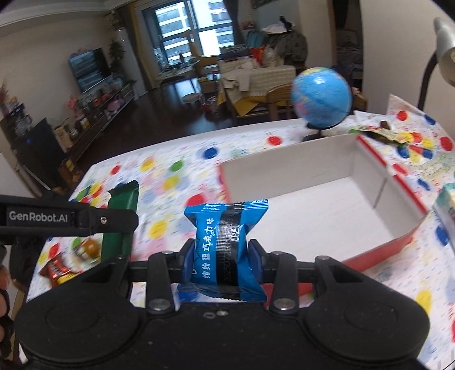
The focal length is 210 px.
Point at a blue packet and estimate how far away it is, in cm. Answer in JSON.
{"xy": [221, 270], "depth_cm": 12.3}
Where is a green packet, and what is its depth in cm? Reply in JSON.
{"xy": [124, 195], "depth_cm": 17.0}
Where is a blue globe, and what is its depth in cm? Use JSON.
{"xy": [321, 95], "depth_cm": 35.0}
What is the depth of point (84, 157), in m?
2.497
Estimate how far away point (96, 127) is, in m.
2.651
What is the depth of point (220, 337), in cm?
4.5
